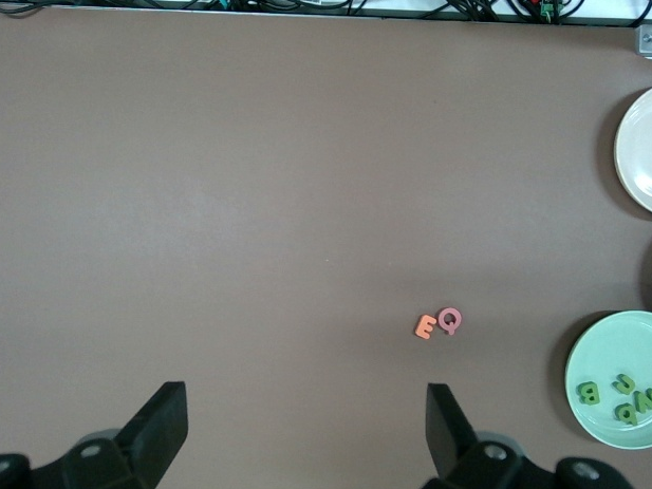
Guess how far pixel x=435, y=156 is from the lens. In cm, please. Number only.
59.2
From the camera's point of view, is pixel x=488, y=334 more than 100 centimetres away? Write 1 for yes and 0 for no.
0
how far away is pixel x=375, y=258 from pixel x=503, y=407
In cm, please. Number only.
29.1
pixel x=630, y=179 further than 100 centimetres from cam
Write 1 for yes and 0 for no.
0
